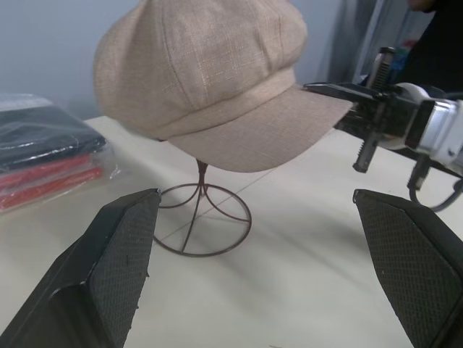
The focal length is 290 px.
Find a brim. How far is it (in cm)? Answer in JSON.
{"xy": [273, 133], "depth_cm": 22.2}
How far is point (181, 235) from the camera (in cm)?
37.2
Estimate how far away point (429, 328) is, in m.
0.07
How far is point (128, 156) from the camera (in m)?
0.51
